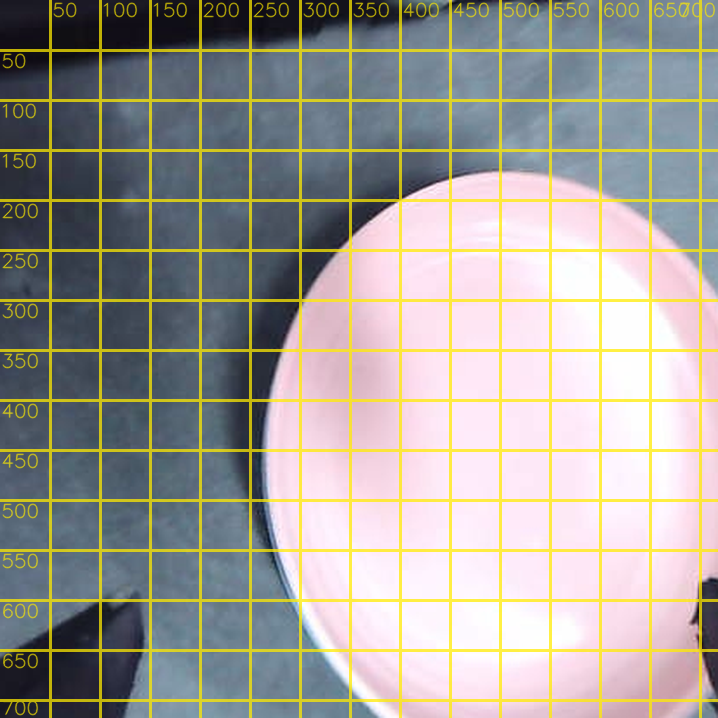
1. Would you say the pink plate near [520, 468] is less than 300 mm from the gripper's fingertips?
yes
